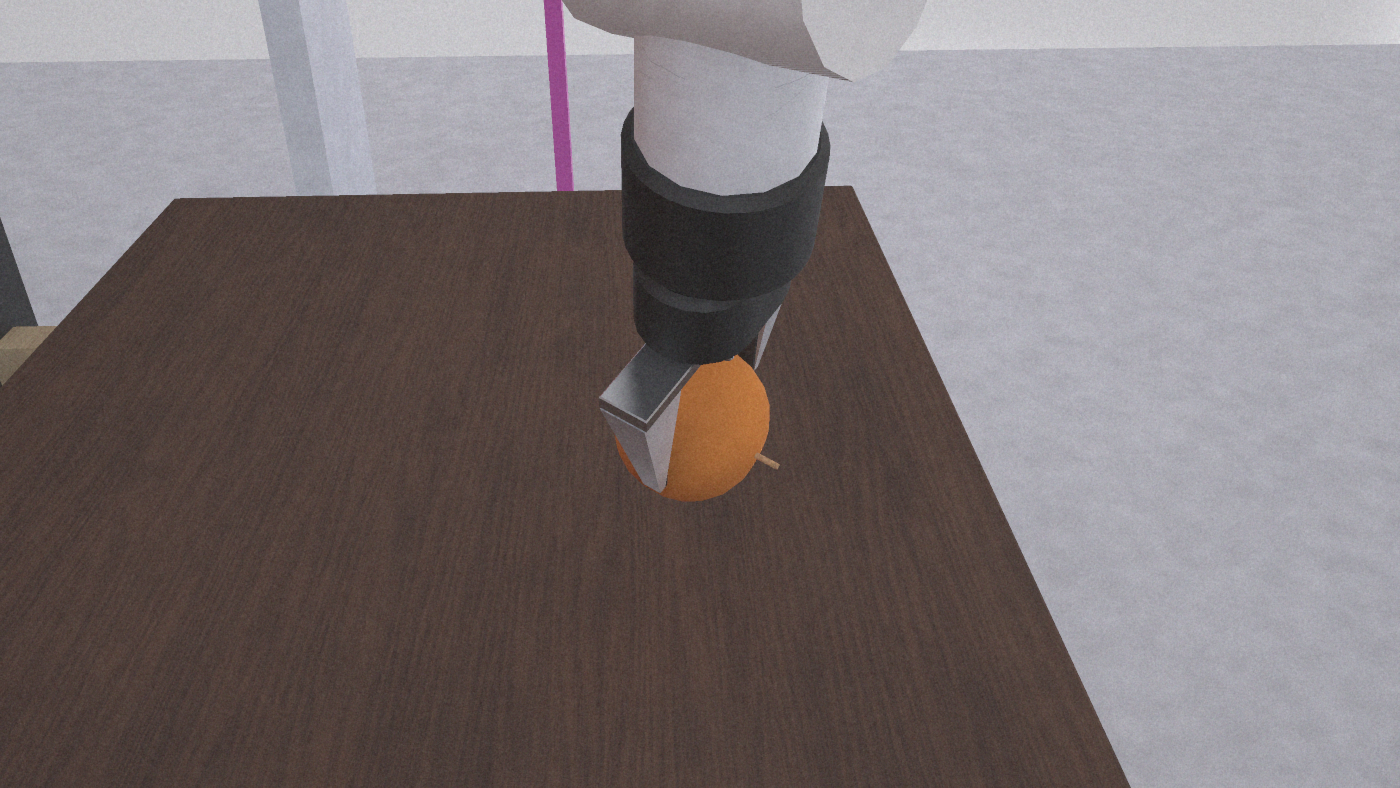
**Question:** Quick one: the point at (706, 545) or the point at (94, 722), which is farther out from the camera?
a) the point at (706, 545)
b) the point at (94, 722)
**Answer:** a

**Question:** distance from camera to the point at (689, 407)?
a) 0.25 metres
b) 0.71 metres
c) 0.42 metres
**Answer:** c

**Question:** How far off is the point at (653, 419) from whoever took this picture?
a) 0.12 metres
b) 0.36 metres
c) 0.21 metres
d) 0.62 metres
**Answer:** b

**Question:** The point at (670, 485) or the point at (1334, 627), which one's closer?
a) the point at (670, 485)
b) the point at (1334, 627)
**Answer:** a

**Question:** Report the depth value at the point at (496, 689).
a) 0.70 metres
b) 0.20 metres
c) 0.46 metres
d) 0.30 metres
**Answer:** c

